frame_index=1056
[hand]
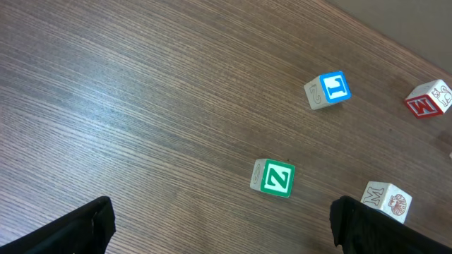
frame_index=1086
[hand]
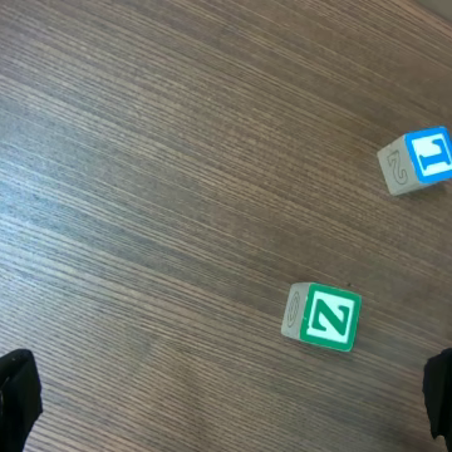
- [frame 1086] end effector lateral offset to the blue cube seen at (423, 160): right: 108 mm
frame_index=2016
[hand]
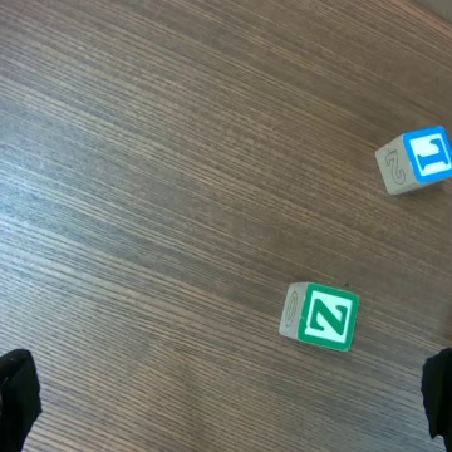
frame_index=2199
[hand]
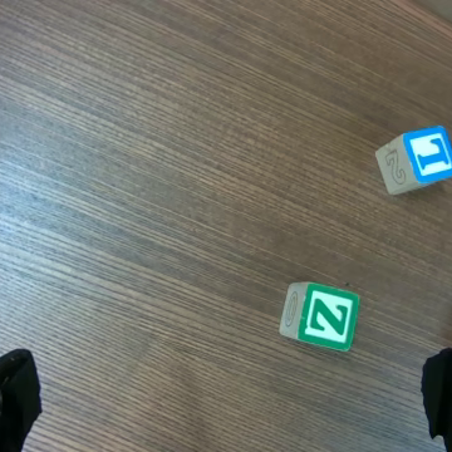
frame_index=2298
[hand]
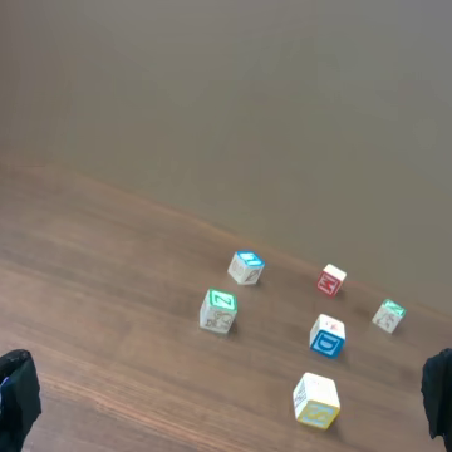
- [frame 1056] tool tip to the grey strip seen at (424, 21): 332 mm
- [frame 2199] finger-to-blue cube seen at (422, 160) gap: 192 mm
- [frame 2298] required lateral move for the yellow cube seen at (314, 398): right
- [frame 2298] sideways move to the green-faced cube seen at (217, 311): left: 21 mm
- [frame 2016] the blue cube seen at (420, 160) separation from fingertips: 191 mm
